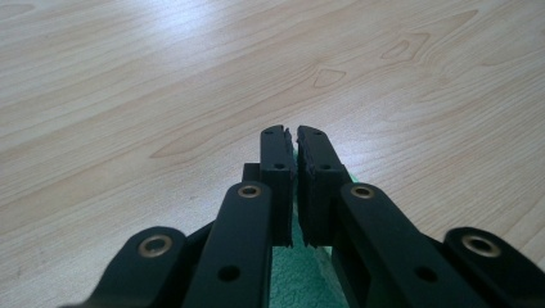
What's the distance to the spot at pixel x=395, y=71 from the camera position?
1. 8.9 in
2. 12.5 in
1.
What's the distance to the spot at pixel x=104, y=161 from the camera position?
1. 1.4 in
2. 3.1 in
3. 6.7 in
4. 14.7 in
3.
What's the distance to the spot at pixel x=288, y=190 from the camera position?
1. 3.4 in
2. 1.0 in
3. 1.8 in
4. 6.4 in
1.
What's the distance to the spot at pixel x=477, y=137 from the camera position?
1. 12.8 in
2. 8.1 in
2.
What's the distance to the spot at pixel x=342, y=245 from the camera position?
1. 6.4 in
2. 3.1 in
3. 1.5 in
2.
